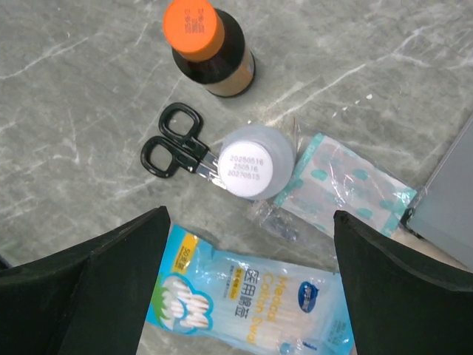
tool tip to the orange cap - 9.9 cm
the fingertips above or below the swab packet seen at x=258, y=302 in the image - above
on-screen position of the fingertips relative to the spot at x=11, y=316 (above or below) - above
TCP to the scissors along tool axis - 9.7 cm
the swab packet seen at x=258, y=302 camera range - 25.3 cm
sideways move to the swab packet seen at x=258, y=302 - right: 0.4 cm
